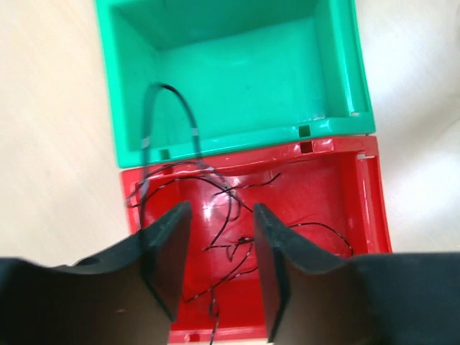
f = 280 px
Q: From where this photo was taken, how far away is the plain green bin @ x=267, y=72? Use cm.
A: It's roughly 24.6 centimeters from the lens.
Q: In gripper-forward terms, how far away is the glossy red bin @ x=328, y=183 from the tips? Use cm.
A: Close to 6.4 centimeters.
Q: need to line the fingers up with the glossy red bin @ x=328, y=183, which way, left or right?
A: right
